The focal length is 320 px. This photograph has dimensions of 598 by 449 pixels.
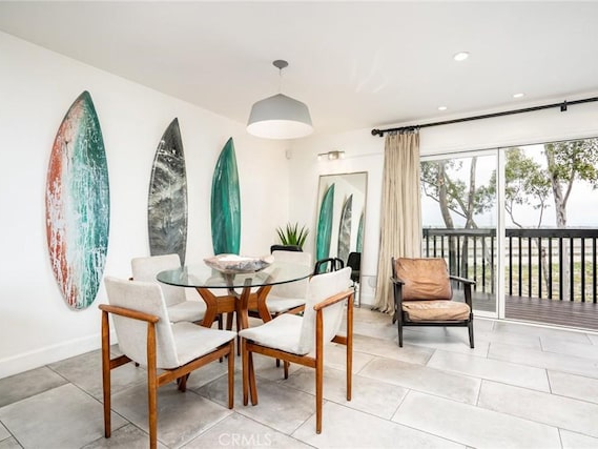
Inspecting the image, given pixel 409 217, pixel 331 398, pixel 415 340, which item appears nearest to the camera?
pixel 331 398

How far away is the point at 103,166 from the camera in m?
3.04

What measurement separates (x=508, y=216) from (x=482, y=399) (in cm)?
333

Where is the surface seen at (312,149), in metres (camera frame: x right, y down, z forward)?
(0.23, -1.20, 5.22)

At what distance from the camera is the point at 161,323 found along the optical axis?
1.58 meters

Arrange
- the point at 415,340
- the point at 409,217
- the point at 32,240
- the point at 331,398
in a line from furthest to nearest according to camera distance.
the point at 409,217
the point at 415,340
the point at 32,240
the point at 331,398

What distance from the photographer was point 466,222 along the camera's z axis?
4054mm

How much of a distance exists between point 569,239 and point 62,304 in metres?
6.06

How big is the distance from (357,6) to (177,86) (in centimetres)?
210

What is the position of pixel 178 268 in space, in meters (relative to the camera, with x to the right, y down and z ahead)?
(-1.02, 0.37, 2.78)

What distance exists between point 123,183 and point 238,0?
2047 millimetres

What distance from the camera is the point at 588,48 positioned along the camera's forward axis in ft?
8.08

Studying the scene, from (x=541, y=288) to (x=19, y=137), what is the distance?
21.0 ft

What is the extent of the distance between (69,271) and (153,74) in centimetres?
193

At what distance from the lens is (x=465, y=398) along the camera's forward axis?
6.82 ft

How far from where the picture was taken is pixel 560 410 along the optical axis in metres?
1.92

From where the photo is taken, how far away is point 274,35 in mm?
2406

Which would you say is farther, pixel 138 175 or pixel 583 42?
pixel 138 175

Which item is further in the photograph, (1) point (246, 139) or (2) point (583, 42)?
(1) point (246, 139)

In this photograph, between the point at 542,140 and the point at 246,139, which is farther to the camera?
the point at 246,139

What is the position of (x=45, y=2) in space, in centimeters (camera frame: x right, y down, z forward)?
(-161, -141, 213)

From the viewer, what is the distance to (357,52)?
103 inches

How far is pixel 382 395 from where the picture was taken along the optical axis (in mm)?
2123
